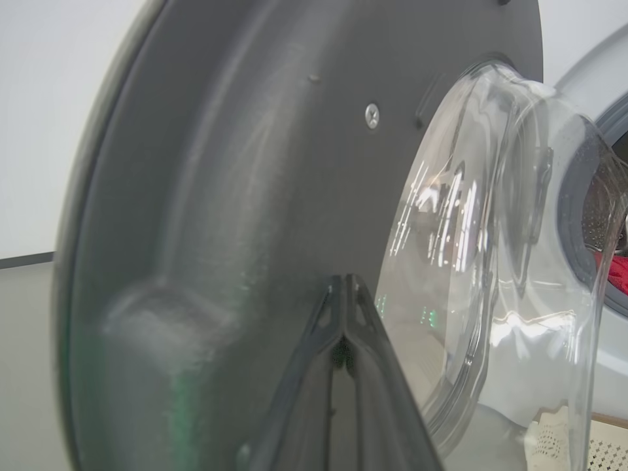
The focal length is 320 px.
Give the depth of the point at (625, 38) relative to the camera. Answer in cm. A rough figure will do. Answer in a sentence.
The point at (625, 38) sits 29 cm from the camera.

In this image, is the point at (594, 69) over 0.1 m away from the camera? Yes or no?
yes

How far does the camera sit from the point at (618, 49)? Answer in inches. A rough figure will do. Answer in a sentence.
Seen from the camera, the point at (618, 49) lies at a depth of 12 in.

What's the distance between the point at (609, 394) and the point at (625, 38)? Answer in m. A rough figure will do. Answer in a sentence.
The distance of the point at (609, 394) from the point at (625, 38) is about 0.47 m.

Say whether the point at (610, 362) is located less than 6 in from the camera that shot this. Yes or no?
no

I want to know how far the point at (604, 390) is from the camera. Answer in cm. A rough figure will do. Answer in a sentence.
The point at (604, 390) appears at a camera distance of 40 cm.

